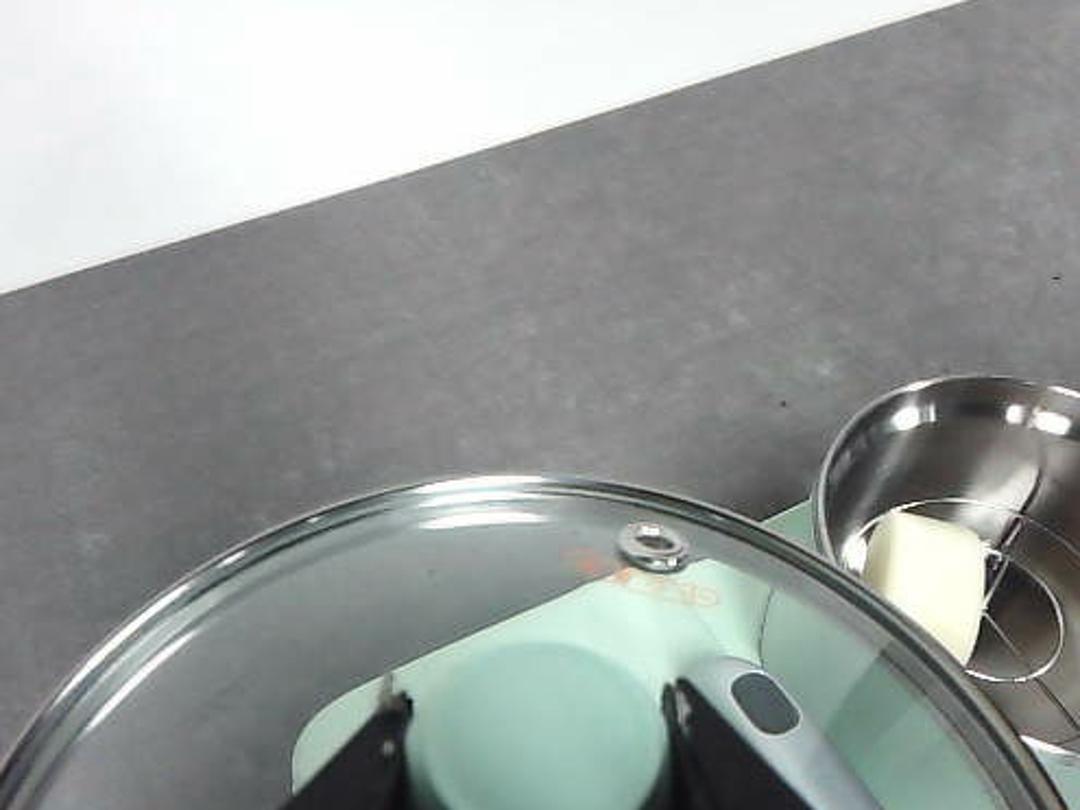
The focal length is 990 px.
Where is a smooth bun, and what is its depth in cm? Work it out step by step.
Position in the image: (921, 581)
Opposite edges: (875, 521), (982, 610)
Apparent size = √((982 − 875)² + (610 − 521)²) = 139 px
Actual size ≈ 4.8 cm
Distance = focal length × actual size ÷ apparent size = 990 × 4.8 ÷ 139 = 34.2 cm
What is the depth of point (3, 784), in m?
0.15
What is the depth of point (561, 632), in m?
0.18
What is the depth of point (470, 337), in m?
0.59
